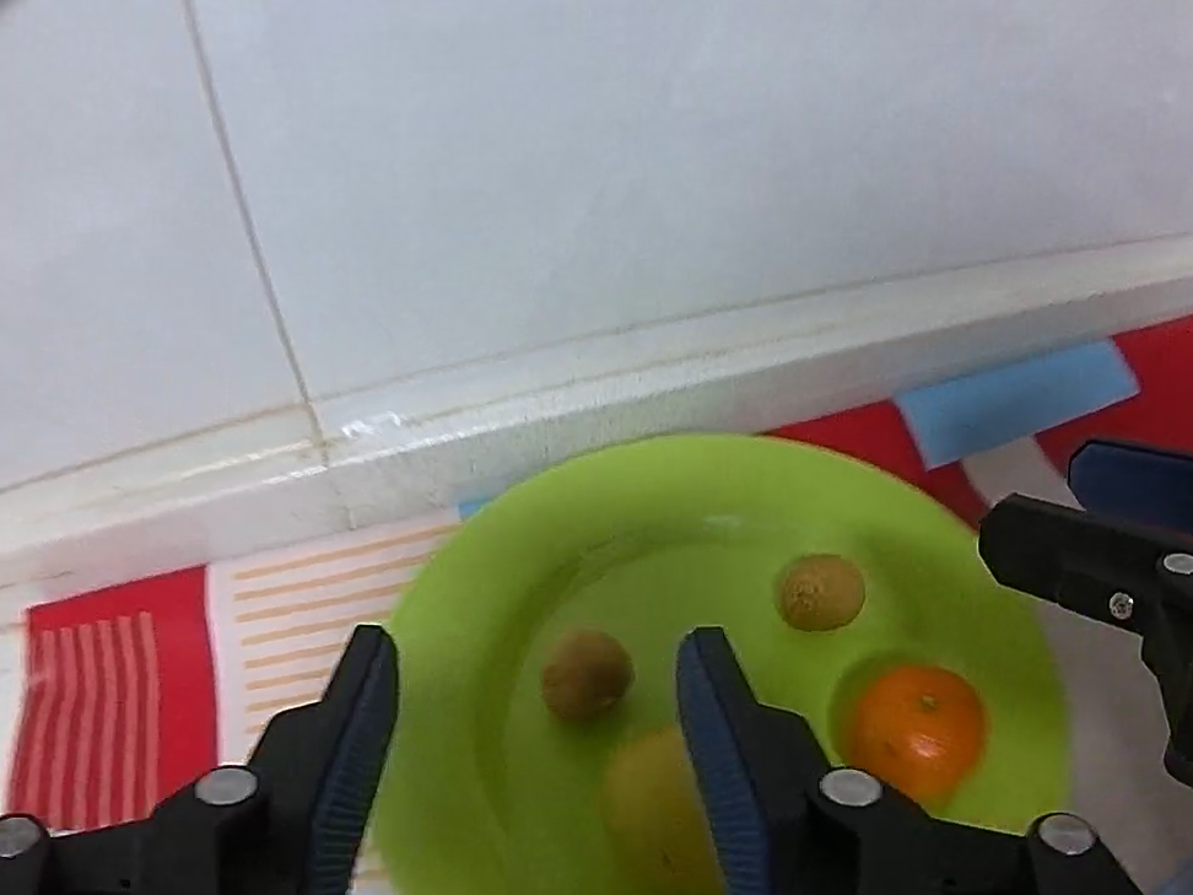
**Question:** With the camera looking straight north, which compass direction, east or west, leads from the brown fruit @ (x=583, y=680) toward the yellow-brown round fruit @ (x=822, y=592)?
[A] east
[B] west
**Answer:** A

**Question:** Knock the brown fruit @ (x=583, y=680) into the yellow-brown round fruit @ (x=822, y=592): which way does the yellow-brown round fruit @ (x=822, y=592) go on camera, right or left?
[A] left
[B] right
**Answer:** B

